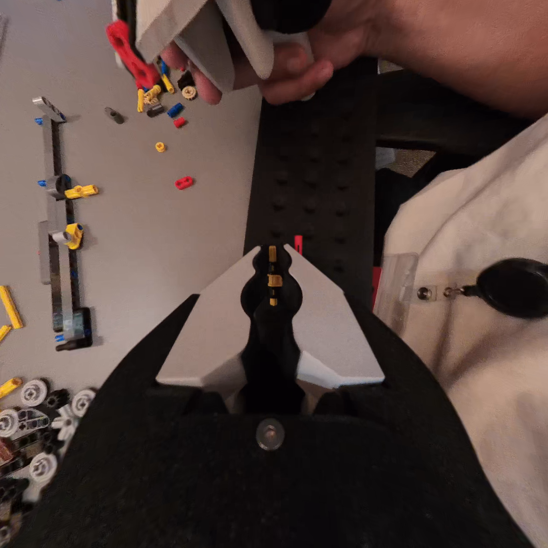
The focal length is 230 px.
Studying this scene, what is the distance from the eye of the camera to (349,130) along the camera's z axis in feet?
0.605

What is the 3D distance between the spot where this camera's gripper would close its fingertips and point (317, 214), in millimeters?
49

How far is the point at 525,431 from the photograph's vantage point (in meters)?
0.111

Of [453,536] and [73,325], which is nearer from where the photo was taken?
[453,536]

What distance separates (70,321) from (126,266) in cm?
5.8

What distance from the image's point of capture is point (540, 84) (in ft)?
0.582

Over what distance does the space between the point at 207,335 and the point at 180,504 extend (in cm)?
4.3

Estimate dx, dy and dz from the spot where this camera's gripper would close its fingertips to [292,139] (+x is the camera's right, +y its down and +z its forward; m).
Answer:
(0.015, -0.095, 0.034)

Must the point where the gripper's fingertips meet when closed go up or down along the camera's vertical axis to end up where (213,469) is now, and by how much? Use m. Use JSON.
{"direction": "down", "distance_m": 0.052}

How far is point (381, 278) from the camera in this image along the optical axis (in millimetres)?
198

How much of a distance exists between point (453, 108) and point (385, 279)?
18.5 centimetres

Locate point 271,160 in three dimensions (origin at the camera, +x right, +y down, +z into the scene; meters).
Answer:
(-0.002, -0.092, 0.186)

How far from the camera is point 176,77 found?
0.738ft

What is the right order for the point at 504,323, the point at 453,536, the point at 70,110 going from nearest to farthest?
the point at 453,536 < the point at 504,323 < the point at 70,110

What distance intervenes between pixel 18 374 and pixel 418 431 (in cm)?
27.6

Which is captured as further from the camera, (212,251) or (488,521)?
(212,251)

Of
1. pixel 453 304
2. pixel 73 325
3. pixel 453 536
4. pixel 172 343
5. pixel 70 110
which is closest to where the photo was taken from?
pixel 453 536

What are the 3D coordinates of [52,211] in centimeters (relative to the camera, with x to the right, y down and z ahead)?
(-19.4, -5.5, 20.1)

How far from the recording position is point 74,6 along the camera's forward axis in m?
0.248

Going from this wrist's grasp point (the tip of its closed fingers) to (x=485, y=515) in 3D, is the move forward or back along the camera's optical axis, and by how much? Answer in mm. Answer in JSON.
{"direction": "back", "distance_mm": 110}

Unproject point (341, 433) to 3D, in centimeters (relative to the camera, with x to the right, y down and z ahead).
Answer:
(1.5, 3.5, 5.0)

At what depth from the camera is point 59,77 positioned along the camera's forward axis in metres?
0.233

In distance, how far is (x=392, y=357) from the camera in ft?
0.232

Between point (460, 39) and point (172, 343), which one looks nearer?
point (172, 343)

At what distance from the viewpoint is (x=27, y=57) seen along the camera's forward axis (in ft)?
0.783

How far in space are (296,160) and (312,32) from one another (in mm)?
78

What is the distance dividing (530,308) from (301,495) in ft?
0.471
